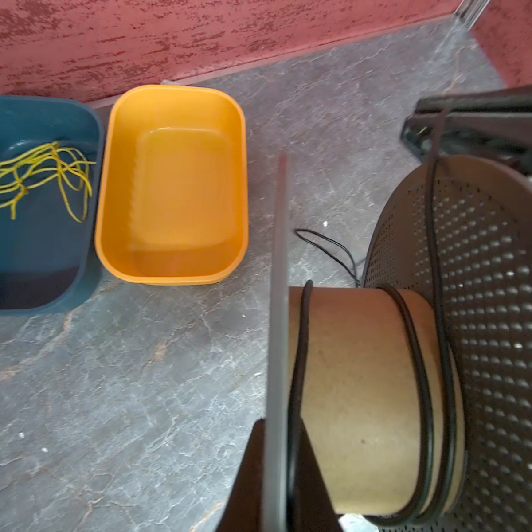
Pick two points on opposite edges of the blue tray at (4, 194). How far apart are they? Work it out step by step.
Physical size ≈ 24.2 cm
Opposite edges: (2, 314), (7, 95)
Size in the image = √((7 - 2)² + (314 - 95)²) = 219 px
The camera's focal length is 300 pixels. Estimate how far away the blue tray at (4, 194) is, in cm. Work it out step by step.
Distance = focal length · physical size / size in the image = 300 · 24.2 / 219 = 33.2 cm
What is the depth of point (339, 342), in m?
0.11
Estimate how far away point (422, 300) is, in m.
0.12
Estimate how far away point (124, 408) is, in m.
0.34
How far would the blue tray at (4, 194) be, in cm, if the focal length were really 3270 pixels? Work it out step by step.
Distance = focal length · physical size / size in the image = 3270 · 24.2 / 219 = 361.3 cm
